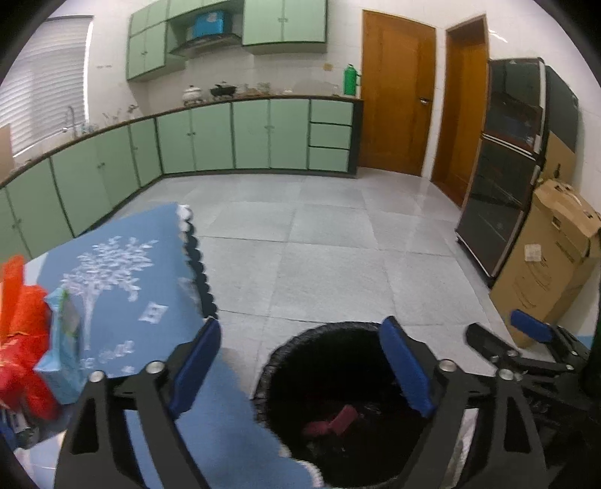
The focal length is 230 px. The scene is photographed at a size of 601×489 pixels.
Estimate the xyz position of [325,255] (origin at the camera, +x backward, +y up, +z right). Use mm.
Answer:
(-1098, 4, 115)

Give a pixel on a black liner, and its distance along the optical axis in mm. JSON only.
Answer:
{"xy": [286, 361], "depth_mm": 380}

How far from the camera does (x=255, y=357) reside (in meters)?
0.671

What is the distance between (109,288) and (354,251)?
1.050 m

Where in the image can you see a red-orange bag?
[23,331]

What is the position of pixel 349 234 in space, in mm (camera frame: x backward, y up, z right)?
(-1256, 122, 271)

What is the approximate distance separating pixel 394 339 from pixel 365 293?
0.847 meters

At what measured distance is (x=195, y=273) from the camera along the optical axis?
52.0 centimetres

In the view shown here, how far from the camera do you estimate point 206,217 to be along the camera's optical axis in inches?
54.91

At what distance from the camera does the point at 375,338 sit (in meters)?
0.416

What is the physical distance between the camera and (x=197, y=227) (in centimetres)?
129.2

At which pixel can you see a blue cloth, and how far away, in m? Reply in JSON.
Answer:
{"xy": [128, 271], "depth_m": 0.233}

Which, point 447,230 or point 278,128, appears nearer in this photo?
point 447,230

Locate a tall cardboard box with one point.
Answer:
[552, 259]

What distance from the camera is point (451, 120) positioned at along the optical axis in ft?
5.924

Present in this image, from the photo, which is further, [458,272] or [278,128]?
[278,128]

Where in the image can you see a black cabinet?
(507, 161)

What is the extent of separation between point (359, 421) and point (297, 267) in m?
0.699

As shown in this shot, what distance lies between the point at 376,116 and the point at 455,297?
2.083 m

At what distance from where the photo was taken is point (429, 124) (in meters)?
2.016

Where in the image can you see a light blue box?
(64,338)

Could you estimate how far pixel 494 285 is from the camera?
0.825 m

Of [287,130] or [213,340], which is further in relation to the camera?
[287,130]
